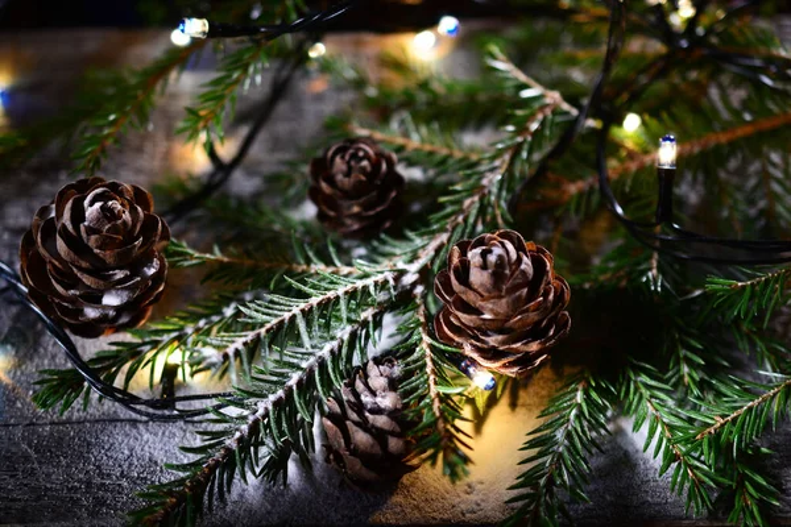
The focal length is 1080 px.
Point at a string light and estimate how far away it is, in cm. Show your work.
Position in the image: (666, 178)
Edges: (663, 223), (667, 135)
Size in pixels = √((667 − 663)² + (223 − 135)²) = 88 px
Actual size ≈ 1.9 cm
Depth = focal length × actual size / size in pixels = 1080 × 1.9 / 88 = 23.3 cm
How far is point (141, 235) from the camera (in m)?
0.237
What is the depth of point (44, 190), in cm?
29.8
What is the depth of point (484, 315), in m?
0.219
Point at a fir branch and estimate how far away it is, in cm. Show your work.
Position in the image: (139, 351)
Edges: (36, 403), (249, 298)
Size in pixels = √((249 − 36)² + (403 − 298)²) = 237 px
Actual size ≈ 5.3 cm
Depth = focal length × actual size / size in pixels = 1080 × 5.3 / 237 = 24.2 cm
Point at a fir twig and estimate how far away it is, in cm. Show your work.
Position in the image: (666, 434)
Edges: (630, 365), (707, 509)
Size in pixels = √((707 − 630)² + (509 − 365)²) = 163 px
Actual size ≈ 3.5 cm
Depth = focal length × actual size / size in pixels = 1080 × 3.5 / 163 = 23.2 cm
